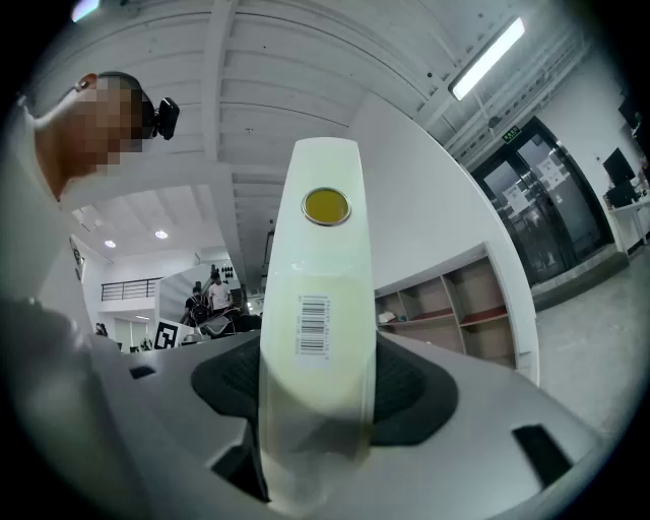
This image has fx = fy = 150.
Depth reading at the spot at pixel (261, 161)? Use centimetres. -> 138.7 cm
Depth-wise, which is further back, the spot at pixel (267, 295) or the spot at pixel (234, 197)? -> the spot at pixel (234, 197)
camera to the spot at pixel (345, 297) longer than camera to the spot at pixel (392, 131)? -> no
